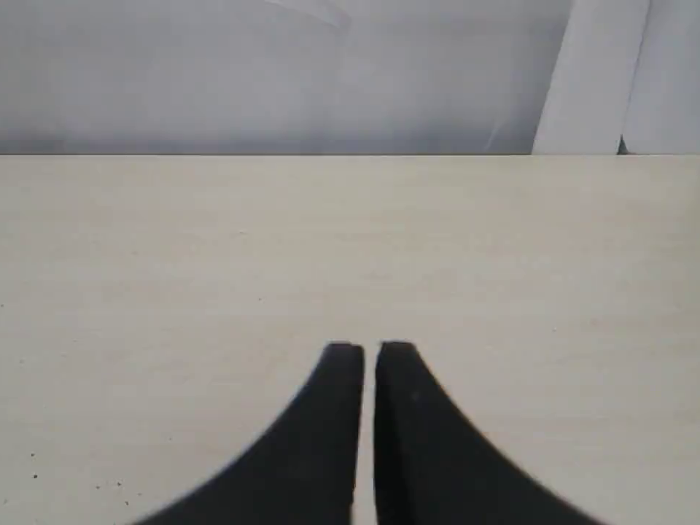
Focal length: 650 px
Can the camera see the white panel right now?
Yes
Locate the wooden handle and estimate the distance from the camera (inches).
Not in view
